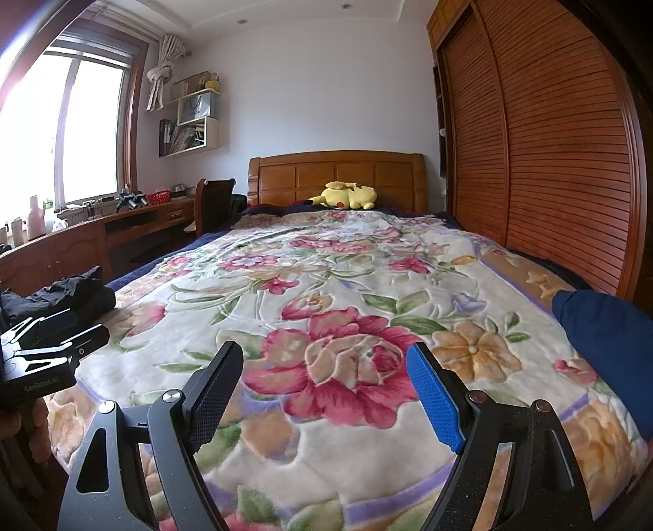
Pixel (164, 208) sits 145.6 cm from the camera.
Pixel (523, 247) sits 66.9 cm from the camera.
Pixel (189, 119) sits 165.9 cm from the camera.
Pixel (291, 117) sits 179.4 cm from the camera.
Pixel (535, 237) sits 59.9 cm from the camera.
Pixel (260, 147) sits 188.1 cm from the camera.
